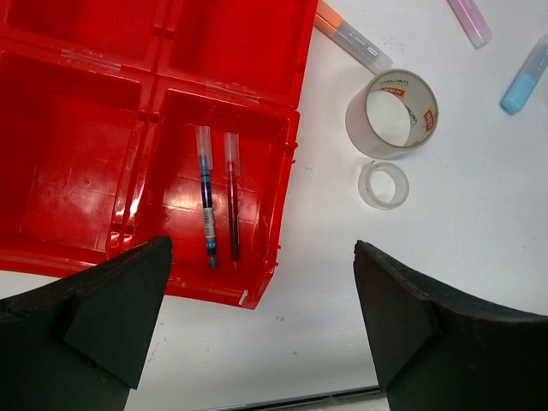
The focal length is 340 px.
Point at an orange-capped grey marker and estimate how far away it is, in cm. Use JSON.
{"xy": [355, 38], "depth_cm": 36.7}
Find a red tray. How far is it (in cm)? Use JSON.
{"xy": [76, 171], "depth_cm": 32.0}
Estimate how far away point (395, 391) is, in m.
0.097
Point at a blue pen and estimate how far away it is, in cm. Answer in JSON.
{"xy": [206, 201], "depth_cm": 33.2}
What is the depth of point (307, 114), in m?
0.367
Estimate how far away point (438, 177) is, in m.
0.389
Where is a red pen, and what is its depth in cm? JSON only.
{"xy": [231, 197], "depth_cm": 33.9}
